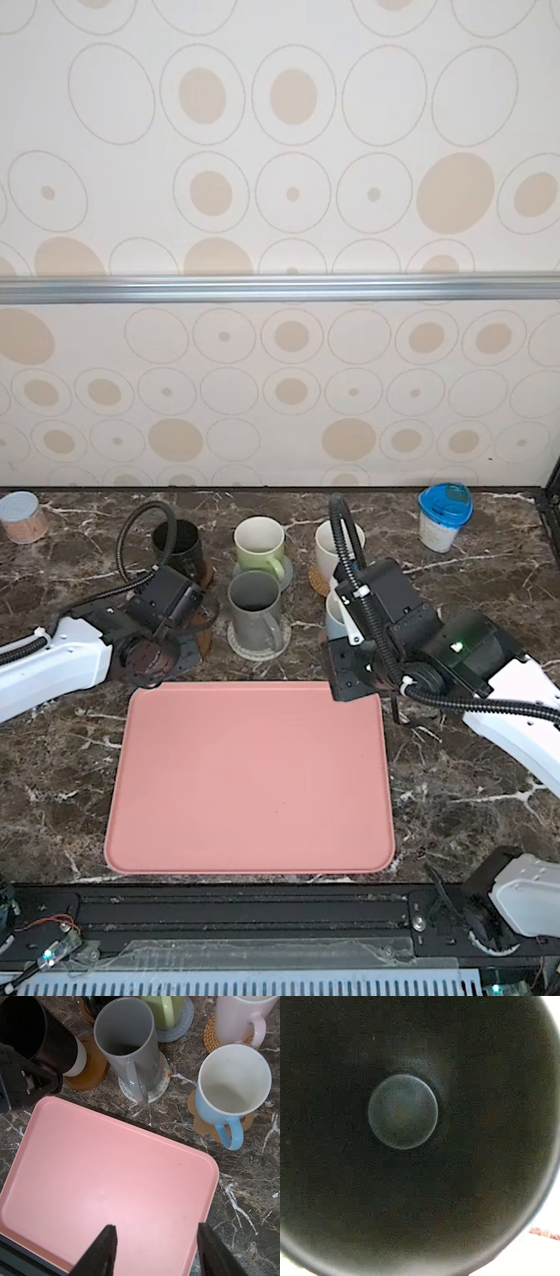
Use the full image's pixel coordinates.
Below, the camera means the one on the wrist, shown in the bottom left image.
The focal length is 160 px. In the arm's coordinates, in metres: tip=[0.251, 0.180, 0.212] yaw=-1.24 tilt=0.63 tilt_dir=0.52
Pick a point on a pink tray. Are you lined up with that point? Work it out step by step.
Pink tray: at (101, 1172)
Where the gripper would land if lowered vertically: (172, 1189)
Offset right in the image ≈ -0.135 m
Offset up in the image ≈ 0.026 m
Image right, in the arm's axes = (cos(yaw), sin(yaw)) = (cos(-1.24), sin(-1.24)) = (0.325, -0.946)
Image up, in the arm's axes = (-sin(yaw), cos(yaw)) = (0.946, 0.325)
Move = offset right * image right + offset up * image up = -0.135 * (0.325, -0.946) + 0.026 * (0.946, 0.325) = (-0.019, 0.136) m
New position = tip + move = (0.251, 0.180) + (-0.019, 0.136) = (0.232, 0.316) m
Length of the move = sqrt((-0.019)^2 + 0.136^2) = 0.137 m
Lined up (within 0.02 m)? 0.137 >= 0.02, so no
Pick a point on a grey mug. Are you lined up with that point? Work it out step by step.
Grey mug: at (126, 1046)
Where the gripper would land if lowered vertically: (172, 1189)
Offset right in the image ≈ -0.078 m
Offset up in the image ≈ 0.233 m
Image right, in the arm's axes = (cos(yaw), sin(yaw)) = (cos(-1.24), sin(-1.24)) = (0.325, -0.946)
Image up, in the arm's axes = (-sin(yaw), cos(yaw)) = (0.946, 0.325)
Move = offset right * image right + offset up * image up = -0.078 * (0.325, -0.946) + 0.233 * (0.946, 0.325) = (0.195, 0.150) m
New position = tip + move = (0.251, 0.180) + (0.195, 0.150) = (0.446, 0.330) m
Length of the move = sqrt(0.195^2 + 0.150^2) = 0.246 m
Lined up (within 0.02 m)? 0.246 >= 0.02, so no
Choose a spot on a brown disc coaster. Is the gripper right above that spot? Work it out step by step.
Brown disc coaster: at (91, 1071)
Where the gripper would land if lowered vertically: (172, 1189)
Offset right in the image ≈ -0.162 m
Offset up in the image ≈ 0.215 m
Image right, in the arm's axes = (cos(yaw), sin(yaw)) = (cos(-1.24), sin(-1.24)) = (0.325, -0.946)
Image up, in the arm's axes = (-sin(yaw), cos(yaw)) = (0.946, 0.325)
Move = offset right * image right + offset up * image up = -0.162 * (0.325, -0.946) + 0.215 * (0.946, 0.325) = (0.151, 0.223) m
New position = tip + move = (0.251, 0.180) + (0.151, 0.223) = (0.402, 0.403) m
Length of the move = sqrt(0.151^2 + 0.223^2) = 0.269 m
Lined up (within 0.02 m)? 0.269 >= 0.02, so no
